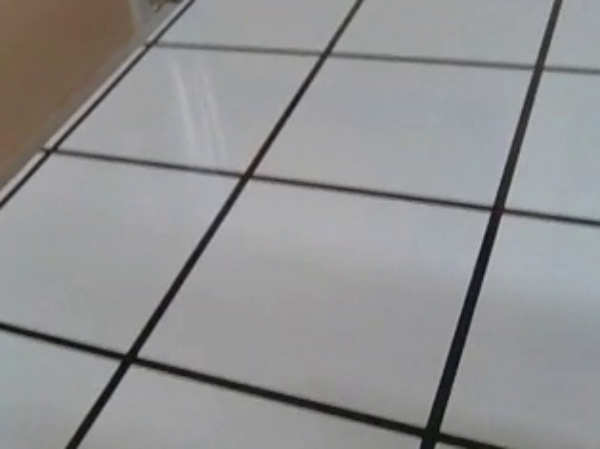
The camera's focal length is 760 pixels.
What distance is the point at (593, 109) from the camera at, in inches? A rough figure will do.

13 in

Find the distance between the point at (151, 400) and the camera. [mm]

230 mm

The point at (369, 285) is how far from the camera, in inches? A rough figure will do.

10 in

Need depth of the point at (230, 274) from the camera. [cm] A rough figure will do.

27 cm

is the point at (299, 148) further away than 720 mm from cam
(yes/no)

no

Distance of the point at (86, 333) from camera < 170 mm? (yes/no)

no

